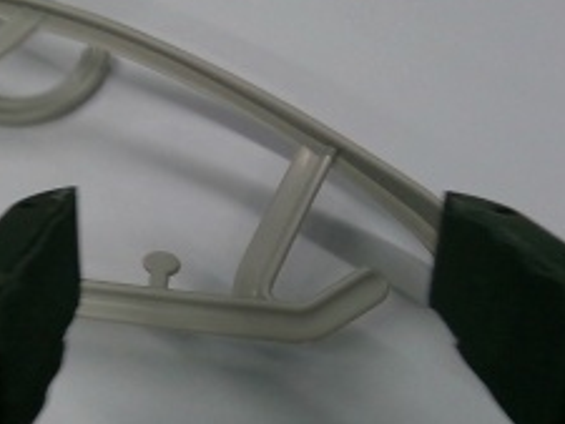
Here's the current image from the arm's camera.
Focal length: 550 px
> Need depth of the spot at [345, 247] from the camera. Reply in plain English.
7 in, roughly.
> Need depth of the spot at [483, 209] from the camera. Reply in plain English.
4 in, roughly.
> Need depth of the spot at [257, 26] from the camera. Reply in plain English.
9 in, roughly.
> Need depth of the spot at [546, 66] from the camera. Reply in plain English.
9 in, roughly.
> Need depth of the spot at [443, 89] from the camera. Reply in plain English.
8 in, roughly.
> Need depth of the spot at [438, 184] from the camera. Reply in plain English.
8 in, roughly.
